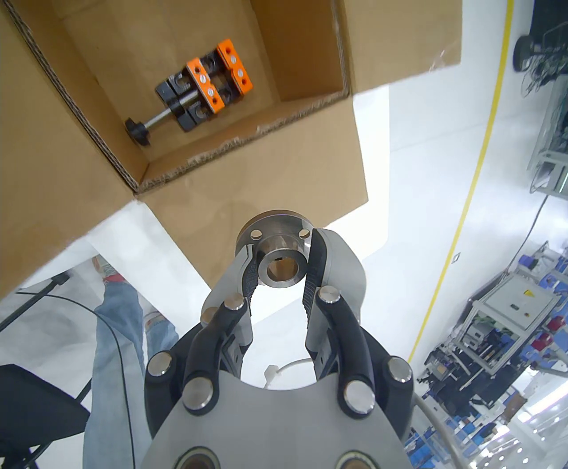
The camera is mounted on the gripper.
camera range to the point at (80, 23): 8.5 in.
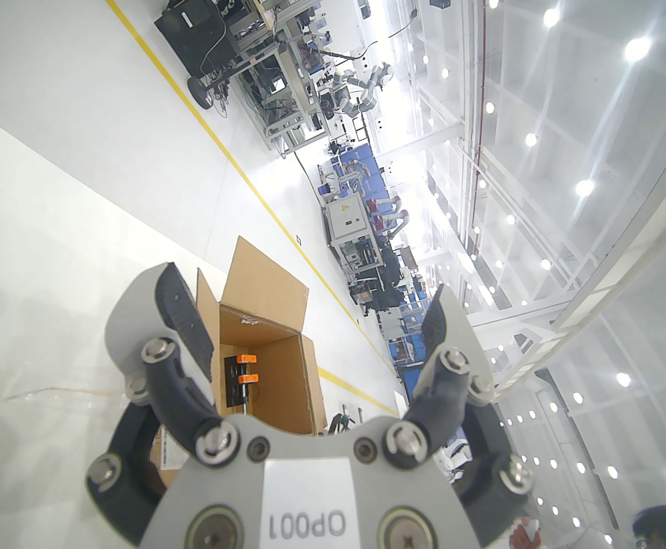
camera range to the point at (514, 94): 170.5 in.
